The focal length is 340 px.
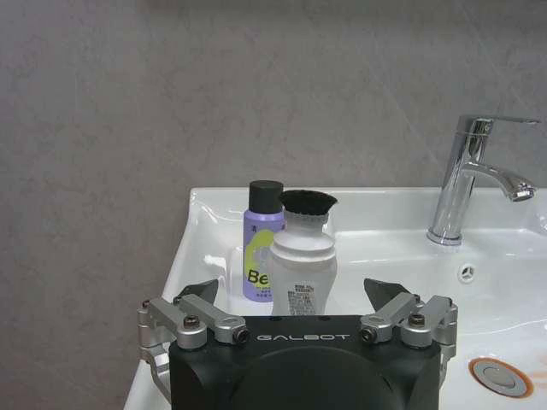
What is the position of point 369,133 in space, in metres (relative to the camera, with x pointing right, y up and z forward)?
(0.149, 0.118, 0.528)

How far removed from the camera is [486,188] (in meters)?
0.570

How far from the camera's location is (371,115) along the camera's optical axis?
0.520 metres

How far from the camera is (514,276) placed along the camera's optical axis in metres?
0.495

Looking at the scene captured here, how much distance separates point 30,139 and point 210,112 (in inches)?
10.00

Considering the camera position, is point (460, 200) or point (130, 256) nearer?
point (460, 200)

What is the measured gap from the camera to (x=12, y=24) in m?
0.423

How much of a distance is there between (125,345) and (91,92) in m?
0.419

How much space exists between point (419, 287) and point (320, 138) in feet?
0.858

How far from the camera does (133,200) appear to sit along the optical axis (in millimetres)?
510

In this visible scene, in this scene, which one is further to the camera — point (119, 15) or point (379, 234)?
point (379, 234)

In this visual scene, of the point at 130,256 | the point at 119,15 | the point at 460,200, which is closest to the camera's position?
the point at 119,15

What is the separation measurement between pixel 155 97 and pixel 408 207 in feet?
1.387

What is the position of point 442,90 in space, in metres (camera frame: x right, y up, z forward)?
(0.262, 0.186, 0.523)

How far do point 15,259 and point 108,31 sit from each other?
0.369 meters

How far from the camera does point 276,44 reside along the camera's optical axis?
1.544 ft

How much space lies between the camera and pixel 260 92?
48.7 cm

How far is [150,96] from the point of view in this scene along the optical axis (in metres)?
0.470

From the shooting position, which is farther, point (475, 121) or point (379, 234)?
point (379, 234)

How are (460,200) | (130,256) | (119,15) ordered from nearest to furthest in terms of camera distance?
(119,15) < (460,200) < (130,256)

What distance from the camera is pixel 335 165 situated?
53.6 cm

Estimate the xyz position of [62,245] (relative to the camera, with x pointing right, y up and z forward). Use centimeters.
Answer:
(-33.0, -5.7, 51.6)

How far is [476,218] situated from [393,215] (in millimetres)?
153
